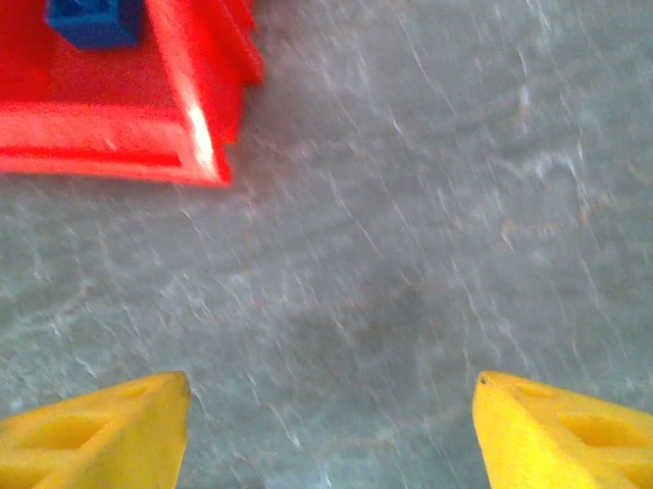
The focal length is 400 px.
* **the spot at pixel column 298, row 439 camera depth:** 0.161 meters
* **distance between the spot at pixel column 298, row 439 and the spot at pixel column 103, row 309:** 0.105 meters
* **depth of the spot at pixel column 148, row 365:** 0.174 meters
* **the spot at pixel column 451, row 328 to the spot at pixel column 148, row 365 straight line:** 0.130 meters
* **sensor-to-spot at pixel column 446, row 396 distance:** 0.155 meters
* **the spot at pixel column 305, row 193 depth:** 0.174 meters
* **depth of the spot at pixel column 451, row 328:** 0.158 meters
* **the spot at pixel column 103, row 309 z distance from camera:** 0.180 meters
